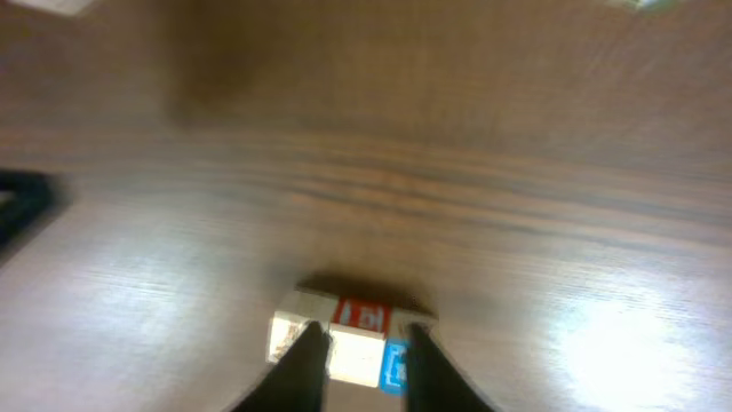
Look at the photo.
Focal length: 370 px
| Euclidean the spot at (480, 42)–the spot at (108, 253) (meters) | 0.25 |
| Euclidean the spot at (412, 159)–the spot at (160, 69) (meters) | 0.14 |
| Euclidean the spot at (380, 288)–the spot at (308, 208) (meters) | 0.06 |
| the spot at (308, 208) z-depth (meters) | 0.20 |
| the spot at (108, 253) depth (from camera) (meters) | 0.23 |
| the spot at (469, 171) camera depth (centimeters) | 19 |
